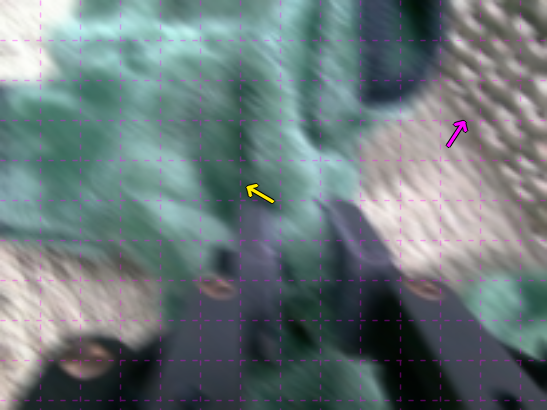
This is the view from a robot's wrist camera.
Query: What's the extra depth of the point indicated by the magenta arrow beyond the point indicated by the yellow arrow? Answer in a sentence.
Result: The extra depth of the point indicated by the magenta arrow over the point indicated by the yellow arrow is 7.3 centimeters.
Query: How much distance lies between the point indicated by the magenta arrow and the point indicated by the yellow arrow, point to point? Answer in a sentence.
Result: A string stretched from the point indicated by the magenta arrow to the point indicated by the yellow arrow would measure 12.3 centimeters.
